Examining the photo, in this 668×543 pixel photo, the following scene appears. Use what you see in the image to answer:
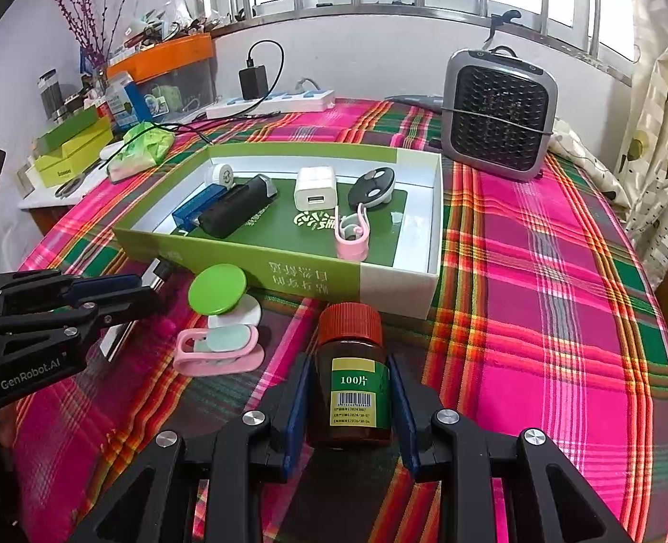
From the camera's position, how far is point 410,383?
0.302 feet

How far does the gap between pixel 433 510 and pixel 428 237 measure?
0.554 ft

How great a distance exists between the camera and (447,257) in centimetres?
18.4

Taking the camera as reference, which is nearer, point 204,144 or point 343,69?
point 204,144

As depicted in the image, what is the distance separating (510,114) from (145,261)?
0.347 metres

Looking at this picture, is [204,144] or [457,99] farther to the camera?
[204,144]

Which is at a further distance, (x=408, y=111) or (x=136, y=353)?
(x=408, y=111)

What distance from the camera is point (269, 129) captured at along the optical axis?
1.240 feet

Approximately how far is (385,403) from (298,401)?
0.099 ft

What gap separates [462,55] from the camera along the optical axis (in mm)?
206

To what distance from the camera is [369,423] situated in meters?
0.086

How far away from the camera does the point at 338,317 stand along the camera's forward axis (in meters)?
0.116

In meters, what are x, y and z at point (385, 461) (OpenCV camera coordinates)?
(0.022, 0.081, 0.105)

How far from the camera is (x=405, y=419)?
0.253 feet

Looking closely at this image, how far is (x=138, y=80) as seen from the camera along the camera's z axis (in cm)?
47.6

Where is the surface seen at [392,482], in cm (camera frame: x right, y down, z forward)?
(2.4, 8.8, 9.8)

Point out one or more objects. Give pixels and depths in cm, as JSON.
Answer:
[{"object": "power strip", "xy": [272, 101], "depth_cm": 44.8}, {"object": "grey fan heater", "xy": [501, 111], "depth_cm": 21.7}, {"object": "brown pill bottle", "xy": [352, 386], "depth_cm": 9.2}, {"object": "plaid cloth", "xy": [539, 301], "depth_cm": 15.4}]

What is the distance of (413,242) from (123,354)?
0.209 m
